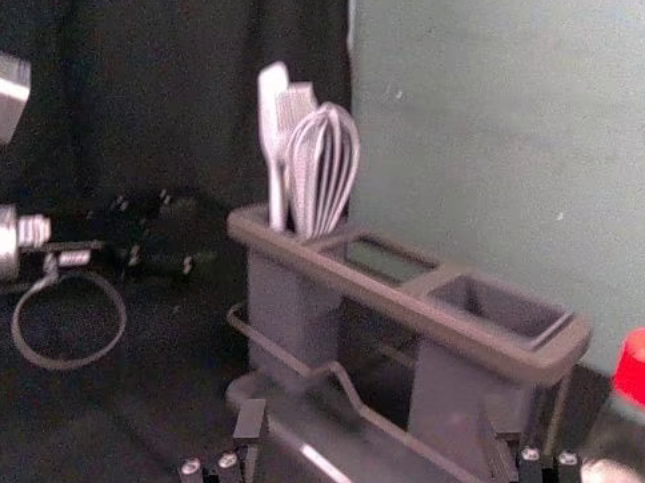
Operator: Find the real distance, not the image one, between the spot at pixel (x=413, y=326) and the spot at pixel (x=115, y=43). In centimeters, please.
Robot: 72.7 centimeters
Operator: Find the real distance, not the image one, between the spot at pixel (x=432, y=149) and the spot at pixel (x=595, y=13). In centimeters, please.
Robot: 32.0 centimeters
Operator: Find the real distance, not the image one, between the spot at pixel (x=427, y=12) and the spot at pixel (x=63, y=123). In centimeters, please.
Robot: 59.5 centimeters
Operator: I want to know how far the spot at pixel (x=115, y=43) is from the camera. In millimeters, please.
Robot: 794 millimeters
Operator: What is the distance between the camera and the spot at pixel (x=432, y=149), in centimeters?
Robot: 89.7 centimeters
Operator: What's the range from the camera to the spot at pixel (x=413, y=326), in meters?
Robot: 0.267 meters
